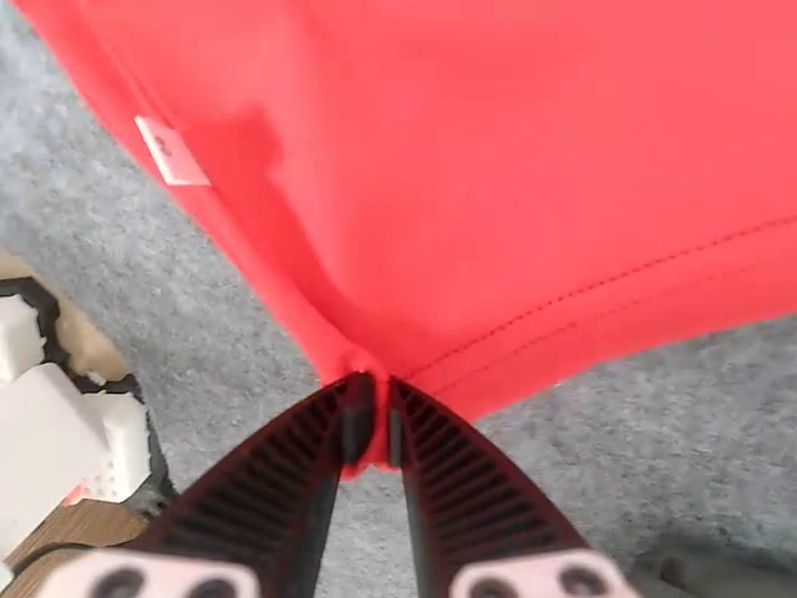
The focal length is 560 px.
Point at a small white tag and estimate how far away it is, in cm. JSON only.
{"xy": [176, 162], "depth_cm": 14.5}
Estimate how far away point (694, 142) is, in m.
0.116
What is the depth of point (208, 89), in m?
0.141
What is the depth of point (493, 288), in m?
0.145
